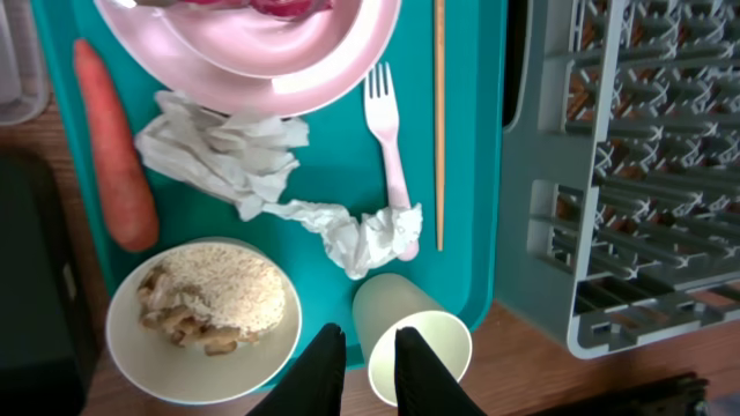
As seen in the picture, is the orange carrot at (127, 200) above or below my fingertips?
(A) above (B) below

(A) above

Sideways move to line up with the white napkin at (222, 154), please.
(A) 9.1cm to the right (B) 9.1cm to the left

(B) 9.1cm to the left

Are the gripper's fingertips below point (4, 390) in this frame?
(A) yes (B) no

(B) no

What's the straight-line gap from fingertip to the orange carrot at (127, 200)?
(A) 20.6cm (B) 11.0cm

(A) 20.6cm

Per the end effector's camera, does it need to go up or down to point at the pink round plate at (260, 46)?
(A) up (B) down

(A) up

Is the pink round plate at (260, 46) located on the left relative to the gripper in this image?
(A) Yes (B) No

(A) Yes

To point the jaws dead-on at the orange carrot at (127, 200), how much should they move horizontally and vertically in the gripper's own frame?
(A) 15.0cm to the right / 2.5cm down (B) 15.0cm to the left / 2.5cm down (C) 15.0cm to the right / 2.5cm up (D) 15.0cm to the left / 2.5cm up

(B) 15.0cm to the left / 2.5cm down

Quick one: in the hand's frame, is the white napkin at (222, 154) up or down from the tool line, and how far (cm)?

0.1cm up

